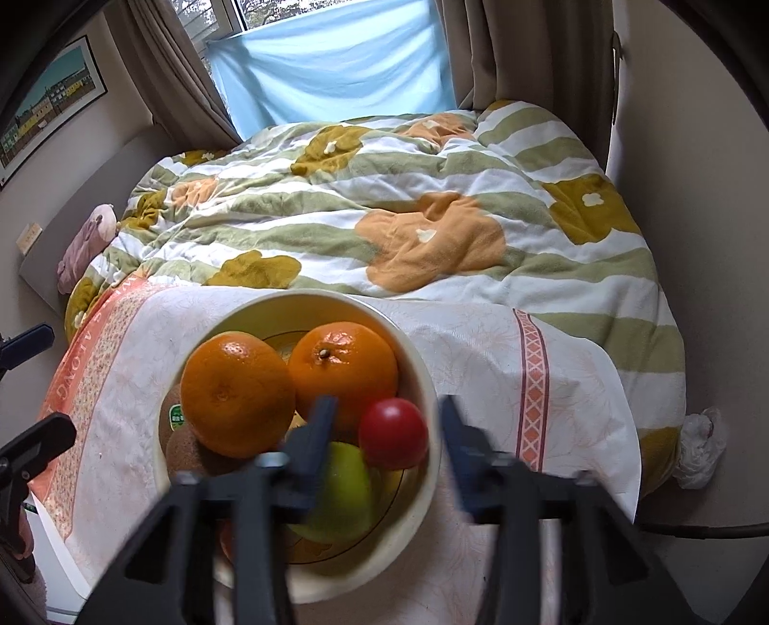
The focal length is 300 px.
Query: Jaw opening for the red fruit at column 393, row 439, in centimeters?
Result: roughly 3.0 cm
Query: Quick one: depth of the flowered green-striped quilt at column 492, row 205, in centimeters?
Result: roughly 48.3 cm
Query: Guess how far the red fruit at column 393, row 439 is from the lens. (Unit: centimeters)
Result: roughly 11.7 cm
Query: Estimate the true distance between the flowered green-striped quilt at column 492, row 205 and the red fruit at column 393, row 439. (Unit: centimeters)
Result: roughly 49.6 cm
